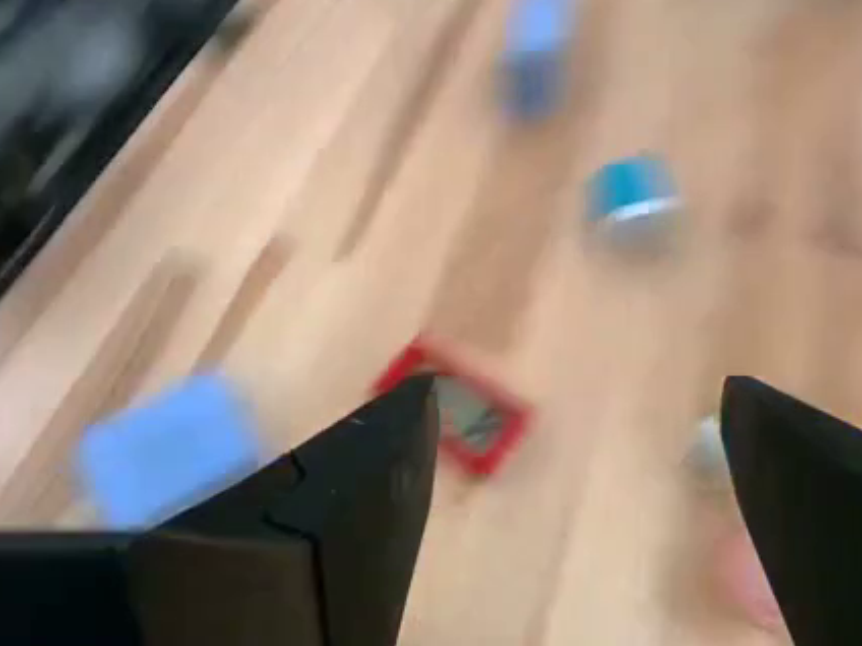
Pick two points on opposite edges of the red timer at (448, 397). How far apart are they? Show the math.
Physical size ≈ 6.3 cm
Edge pixels: (399, 357), (509, 448)
Apparent size = sqrt((509 - 399)^2 + (448 - 357)^2) = 143 px
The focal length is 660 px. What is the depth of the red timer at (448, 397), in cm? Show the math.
Distance from the camera = focal length * physical size / apparent size = 660 * 6.3 / 143 = 29.1 cm
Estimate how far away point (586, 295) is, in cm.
32.4
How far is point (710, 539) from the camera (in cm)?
27.2
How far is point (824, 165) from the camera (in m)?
0.379
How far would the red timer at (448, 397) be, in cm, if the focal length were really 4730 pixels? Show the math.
Distance from the camera = focal length * physical size / apparent size = 4730 * 6.3 / 143 = 208.4 cm
